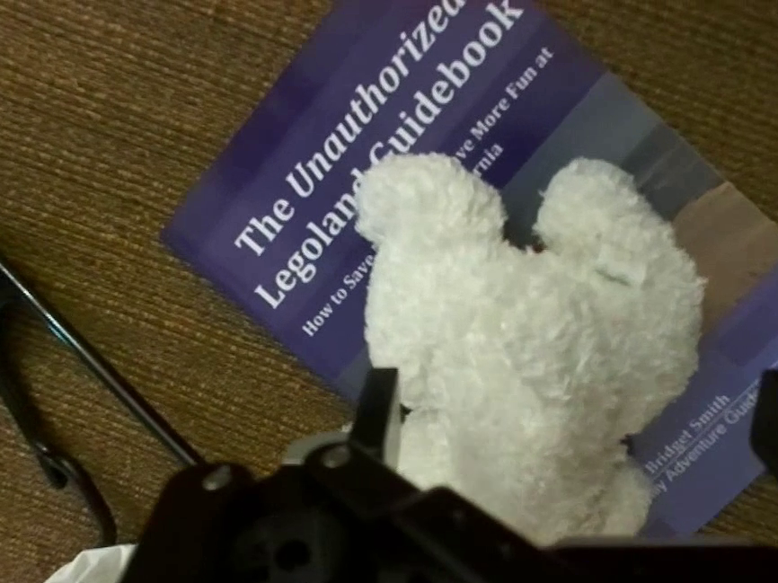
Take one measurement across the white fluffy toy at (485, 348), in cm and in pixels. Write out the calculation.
Real span ≈ 10.4 cm
Opposite edges: (366, 344), (698, 356)
Span in pixels = √((698 - 366)² + (356 - 344)²) = 332 px
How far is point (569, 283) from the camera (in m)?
0.189
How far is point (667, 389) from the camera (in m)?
0.203
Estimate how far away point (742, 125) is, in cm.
23.5
